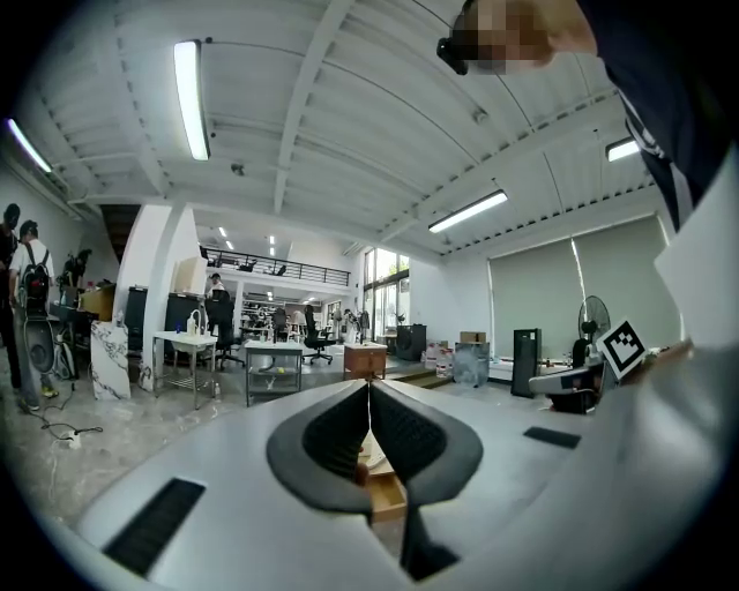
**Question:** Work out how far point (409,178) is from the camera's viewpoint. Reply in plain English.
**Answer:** The camera is 6 ft from point (409,178).

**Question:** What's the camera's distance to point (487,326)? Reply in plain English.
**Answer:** That's 10 ft.

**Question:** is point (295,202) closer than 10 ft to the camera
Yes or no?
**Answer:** Yes.

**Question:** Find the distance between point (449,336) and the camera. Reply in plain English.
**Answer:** It's 13 ft away.

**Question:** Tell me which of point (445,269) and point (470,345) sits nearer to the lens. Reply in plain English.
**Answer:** Point (470,345) is closest.

